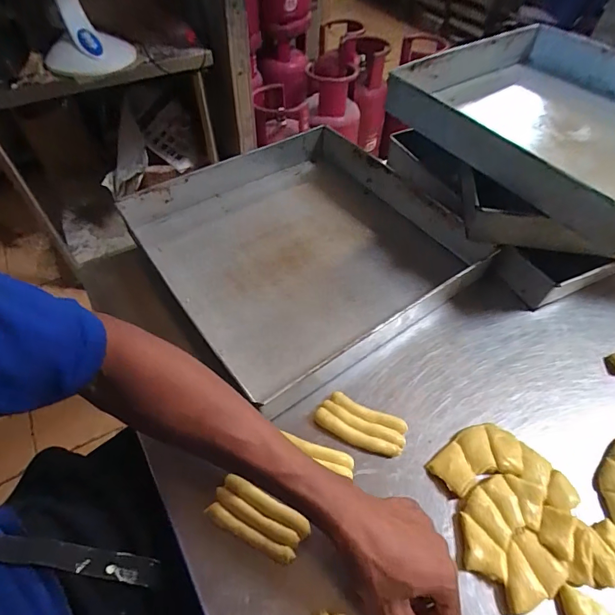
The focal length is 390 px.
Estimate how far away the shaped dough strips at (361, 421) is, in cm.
44.9
